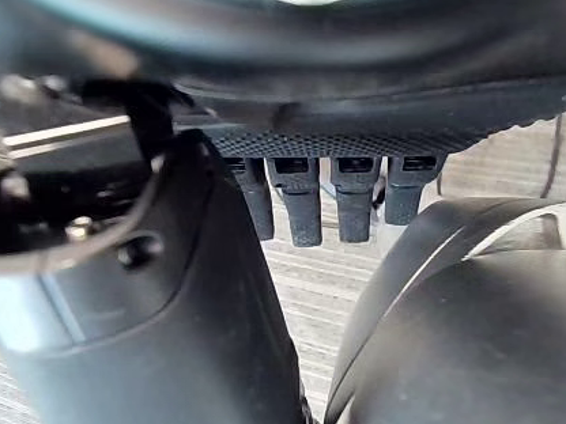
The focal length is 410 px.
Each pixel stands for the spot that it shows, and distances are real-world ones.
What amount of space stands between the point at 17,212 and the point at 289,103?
0.043 meters

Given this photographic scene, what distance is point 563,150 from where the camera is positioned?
0.552 metres

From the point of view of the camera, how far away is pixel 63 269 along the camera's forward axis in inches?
2.06

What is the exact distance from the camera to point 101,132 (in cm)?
5.9

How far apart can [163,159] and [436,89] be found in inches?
1.67

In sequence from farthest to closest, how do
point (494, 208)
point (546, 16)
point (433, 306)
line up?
point (494, 208) > point (433, 306) > point (546, 16)

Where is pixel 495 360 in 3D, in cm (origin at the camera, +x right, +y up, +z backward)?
(3.4, -2.4, -6.3)

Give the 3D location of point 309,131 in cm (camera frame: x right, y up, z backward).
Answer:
(0.5, 1.5, -7.6)

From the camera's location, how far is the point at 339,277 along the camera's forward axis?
0.628m

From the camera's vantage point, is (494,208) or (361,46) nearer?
(361,46)

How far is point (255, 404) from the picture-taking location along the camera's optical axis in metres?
0.073

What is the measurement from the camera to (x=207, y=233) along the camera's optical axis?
2.52 inches

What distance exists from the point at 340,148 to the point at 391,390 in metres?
0.050

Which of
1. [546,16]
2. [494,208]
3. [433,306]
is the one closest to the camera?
[546,16]

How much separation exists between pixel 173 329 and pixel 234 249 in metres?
0.016

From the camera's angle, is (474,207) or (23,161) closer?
(23,161)

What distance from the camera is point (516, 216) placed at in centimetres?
10.7

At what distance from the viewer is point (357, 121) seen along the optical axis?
0.070 metres

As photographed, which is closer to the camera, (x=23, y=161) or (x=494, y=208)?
(x=23, y=161)

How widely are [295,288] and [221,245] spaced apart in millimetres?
597

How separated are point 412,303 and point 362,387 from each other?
0.022 meters

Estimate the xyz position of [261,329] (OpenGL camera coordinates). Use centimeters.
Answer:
(-0.4, -2.1, -7.5)

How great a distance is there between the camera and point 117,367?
0.059 metres
